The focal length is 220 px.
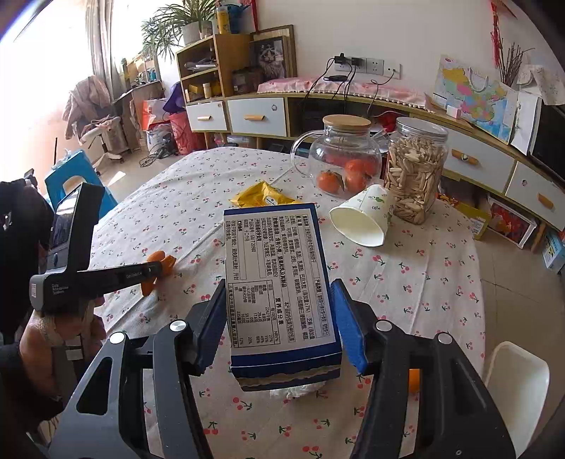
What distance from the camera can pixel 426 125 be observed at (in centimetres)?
24.4

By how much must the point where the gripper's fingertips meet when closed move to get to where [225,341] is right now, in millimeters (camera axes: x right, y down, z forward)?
(-60, 78, 71)

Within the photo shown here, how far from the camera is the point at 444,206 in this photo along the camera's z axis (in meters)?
0.327

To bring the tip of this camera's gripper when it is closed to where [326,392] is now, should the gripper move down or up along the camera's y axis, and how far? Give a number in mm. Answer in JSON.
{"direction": "down", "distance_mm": 109}

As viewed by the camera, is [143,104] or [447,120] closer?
[447,120]

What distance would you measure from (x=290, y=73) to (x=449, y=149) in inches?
35.81

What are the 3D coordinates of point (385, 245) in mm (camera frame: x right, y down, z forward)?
(143, 21, 278)

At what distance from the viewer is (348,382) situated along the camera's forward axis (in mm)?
158

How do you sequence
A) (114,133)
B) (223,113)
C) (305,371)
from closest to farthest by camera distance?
(305,371) → (223,113) → (114,133)

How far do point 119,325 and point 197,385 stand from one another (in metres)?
0.138

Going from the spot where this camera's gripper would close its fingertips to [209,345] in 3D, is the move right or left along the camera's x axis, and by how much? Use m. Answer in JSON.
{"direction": "left", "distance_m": 0.030}

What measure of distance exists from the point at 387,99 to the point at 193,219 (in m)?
0.800

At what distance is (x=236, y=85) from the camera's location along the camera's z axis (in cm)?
100.2

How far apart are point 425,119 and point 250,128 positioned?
848 millimetres

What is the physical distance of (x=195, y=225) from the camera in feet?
1.116

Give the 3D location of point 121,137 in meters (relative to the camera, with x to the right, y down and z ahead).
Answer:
(-1.929, -1.119, 1.900)

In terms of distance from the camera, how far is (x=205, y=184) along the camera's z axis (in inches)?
17.35

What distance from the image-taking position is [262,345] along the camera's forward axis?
9.6cm

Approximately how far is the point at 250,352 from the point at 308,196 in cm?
31.5

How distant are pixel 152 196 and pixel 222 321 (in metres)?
0.457

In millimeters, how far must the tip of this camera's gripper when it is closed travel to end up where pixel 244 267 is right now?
31

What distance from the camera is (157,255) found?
0.862 ft

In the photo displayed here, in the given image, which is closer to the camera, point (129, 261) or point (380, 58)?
point (129, 261)

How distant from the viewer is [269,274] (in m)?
0.114

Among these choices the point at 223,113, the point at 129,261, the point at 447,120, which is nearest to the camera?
the point at 129,261

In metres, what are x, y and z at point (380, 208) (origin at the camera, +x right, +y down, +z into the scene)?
(0.127, -0.029, 0.261)
